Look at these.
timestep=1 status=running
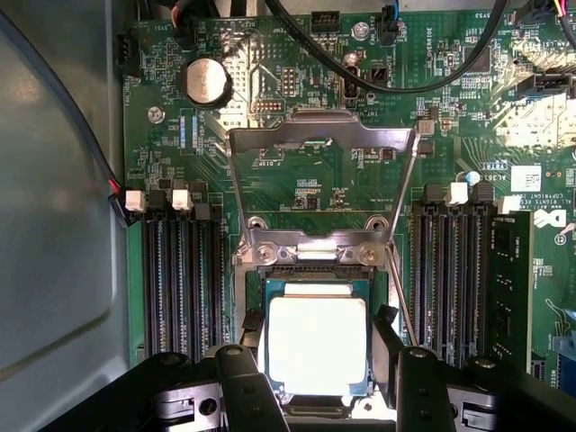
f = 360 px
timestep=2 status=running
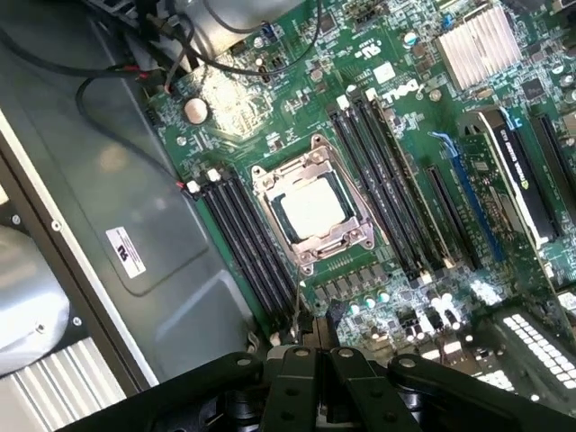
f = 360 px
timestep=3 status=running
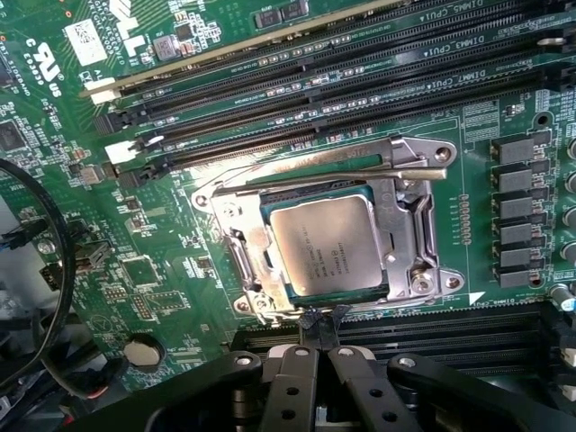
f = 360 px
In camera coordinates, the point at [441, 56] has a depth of 11.0 centimetres.
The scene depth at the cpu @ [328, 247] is 13.9 centimetres.
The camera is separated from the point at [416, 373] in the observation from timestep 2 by 9.6 centimetres.
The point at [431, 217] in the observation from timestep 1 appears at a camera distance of 15.7 centimetres.
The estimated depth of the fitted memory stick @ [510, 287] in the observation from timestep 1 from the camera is 13.9 centimetres.
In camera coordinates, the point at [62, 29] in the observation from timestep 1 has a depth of 12.8 centimetres.
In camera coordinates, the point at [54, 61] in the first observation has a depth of 12.4 centimetres.
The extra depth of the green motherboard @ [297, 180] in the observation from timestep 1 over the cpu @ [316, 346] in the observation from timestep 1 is 2.5 centimetres.
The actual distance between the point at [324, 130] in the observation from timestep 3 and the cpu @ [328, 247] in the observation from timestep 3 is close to 4.4 centimetres.
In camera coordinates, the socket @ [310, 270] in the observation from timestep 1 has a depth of 16.0 centimetres.
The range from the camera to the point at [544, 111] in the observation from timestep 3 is 11.4 centimetres.
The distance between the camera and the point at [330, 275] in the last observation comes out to 14.5 centimetres.
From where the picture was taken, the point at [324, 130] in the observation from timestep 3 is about 12.4 centimetres away.
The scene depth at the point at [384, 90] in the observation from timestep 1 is 14.0 centimetres.
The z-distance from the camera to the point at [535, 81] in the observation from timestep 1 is 14.7 centimetres.
